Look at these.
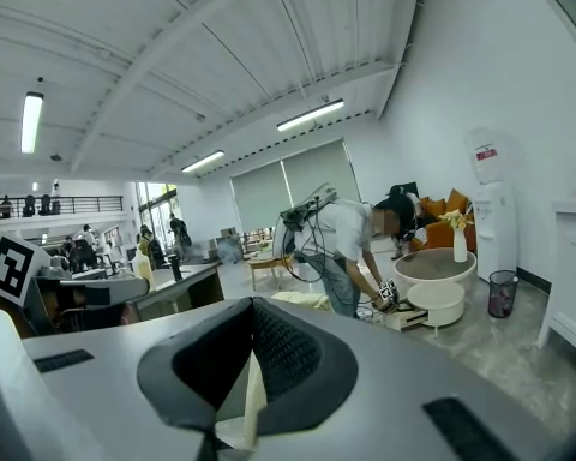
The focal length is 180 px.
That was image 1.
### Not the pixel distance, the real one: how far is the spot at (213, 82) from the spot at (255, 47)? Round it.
Approximately 0.7 m

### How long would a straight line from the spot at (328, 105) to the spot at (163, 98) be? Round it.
Approximately 2.4 m

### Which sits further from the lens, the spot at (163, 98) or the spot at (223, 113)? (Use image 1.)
The spot at (223, 113)

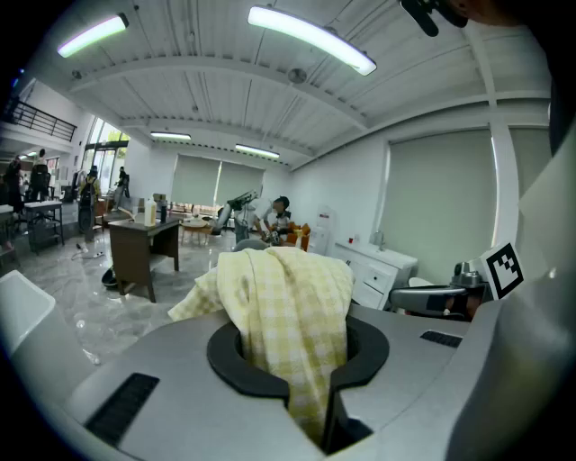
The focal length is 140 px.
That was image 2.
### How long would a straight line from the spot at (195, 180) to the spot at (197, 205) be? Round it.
Approximately 0.8 m

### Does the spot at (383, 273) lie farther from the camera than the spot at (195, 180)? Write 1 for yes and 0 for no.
0

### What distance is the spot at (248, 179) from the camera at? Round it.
Approximately 4.4 m

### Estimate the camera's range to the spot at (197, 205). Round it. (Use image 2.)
Approximately 4.0 m

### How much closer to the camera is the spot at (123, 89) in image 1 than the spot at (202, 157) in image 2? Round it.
2.7 m

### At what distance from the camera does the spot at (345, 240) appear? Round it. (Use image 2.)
Approximately 2.4 m

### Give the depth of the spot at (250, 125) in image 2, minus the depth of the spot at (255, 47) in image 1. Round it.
1.2 m

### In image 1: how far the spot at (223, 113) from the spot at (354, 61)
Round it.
Approximately 2.2 m

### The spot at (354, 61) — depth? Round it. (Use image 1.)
Approximately 1.9 m

